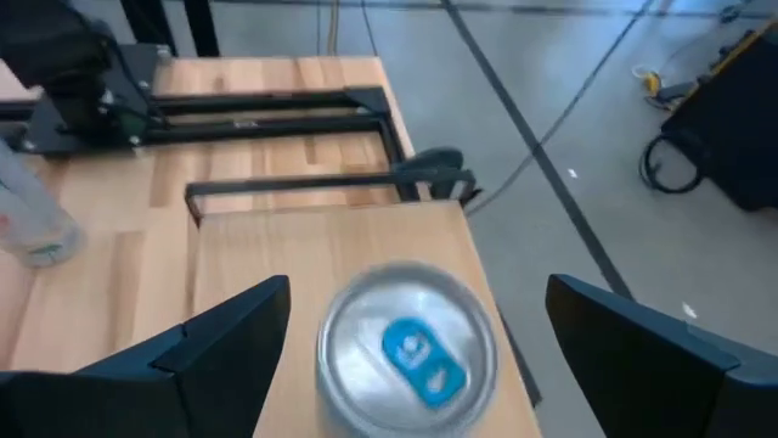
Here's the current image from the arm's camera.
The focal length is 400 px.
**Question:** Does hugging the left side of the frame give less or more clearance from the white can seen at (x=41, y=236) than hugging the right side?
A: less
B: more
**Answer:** A: less

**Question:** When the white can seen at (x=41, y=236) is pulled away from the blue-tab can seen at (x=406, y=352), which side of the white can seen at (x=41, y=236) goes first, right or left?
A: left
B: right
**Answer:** A: left

